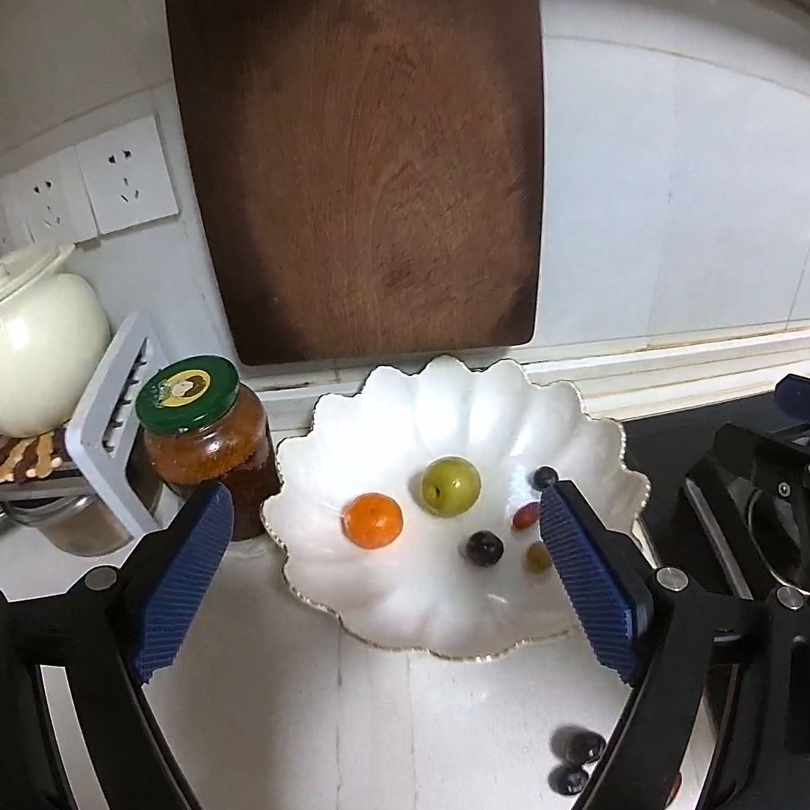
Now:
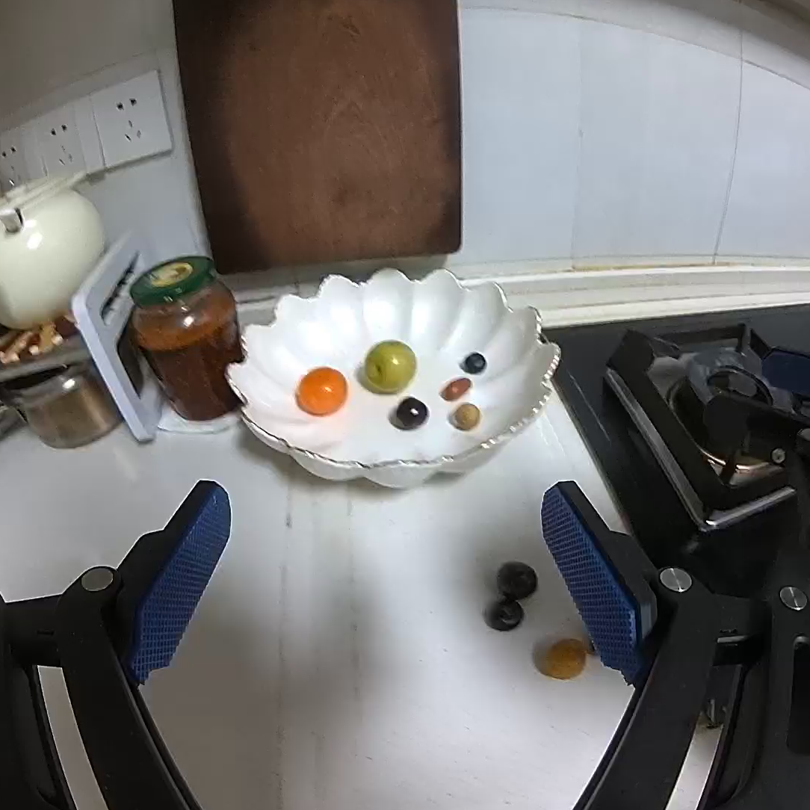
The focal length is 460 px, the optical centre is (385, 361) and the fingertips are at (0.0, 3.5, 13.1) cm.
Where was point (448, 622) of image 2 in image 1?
[514, 789]
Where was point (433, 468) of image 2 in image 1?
[502, 626]
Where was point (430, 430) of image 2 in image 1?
[497, 572]
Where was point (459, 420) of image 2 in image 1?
[531, 561]
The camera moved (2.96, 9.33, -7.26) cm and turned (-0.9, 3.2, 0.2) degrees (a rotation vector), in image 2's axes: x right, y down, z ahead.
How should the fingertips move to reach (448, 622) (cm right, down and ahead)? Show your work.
Same point in image 1: (514, 789)
Lens distortion: too large to triangulate
Estimated depth ~ 26.3 cm
Right of the camera ~ 4.1 cm
Down from the camera ~ 17.0 cm
Offset = (right, down, depth) - fingertips = (4.1, 17.0, 26.3) - (0.0, 3.5, 13.1) = (4.1, 13.5, 13.2) cm
Between the fingers? no
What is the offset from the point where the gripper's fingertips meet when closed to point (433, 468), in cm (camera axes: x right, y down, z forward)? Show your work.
Same point in image 1: (502, 626)
Lens distortion: too large to triangulate
Estimated depth ~ 30.5 cm
Right of the camera ~ 3.3 cm
Down from the camera ~ 7.3 cm
Offset = (right, down, depth) - fingertips = (3.3, 7.3, 30.5) - (0.0, 3.5, 13.1) = (3.3, 3.8, 17.4) cm
Between the fingers? no
